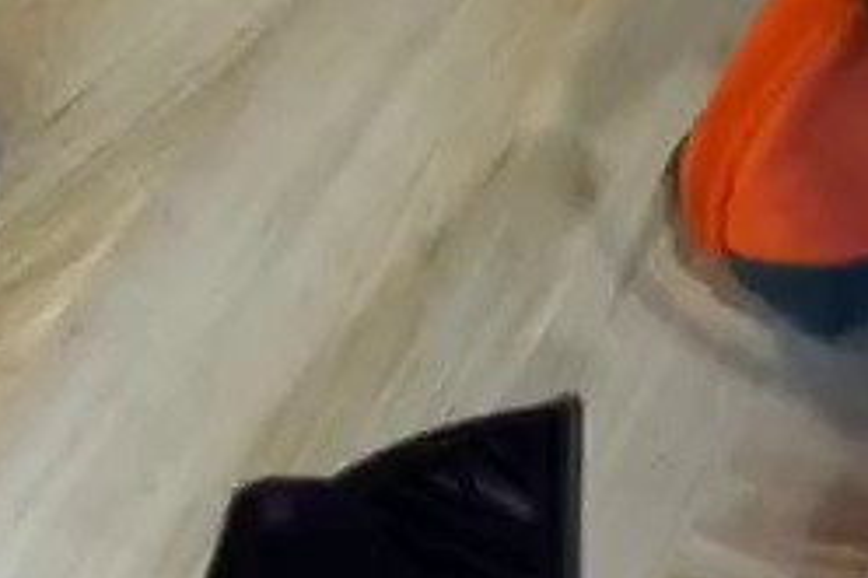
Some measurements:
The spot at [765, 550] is 0 cm above the work surface.
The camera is 33 cm above the work surface.
